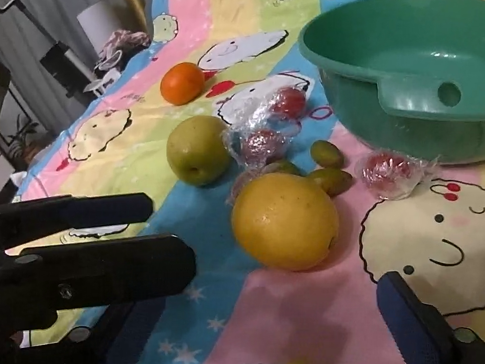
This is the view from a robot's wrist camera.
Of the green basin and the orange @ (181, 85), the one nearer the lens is the green basin.
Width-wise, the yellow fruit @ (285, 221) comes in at 57 millimeters.
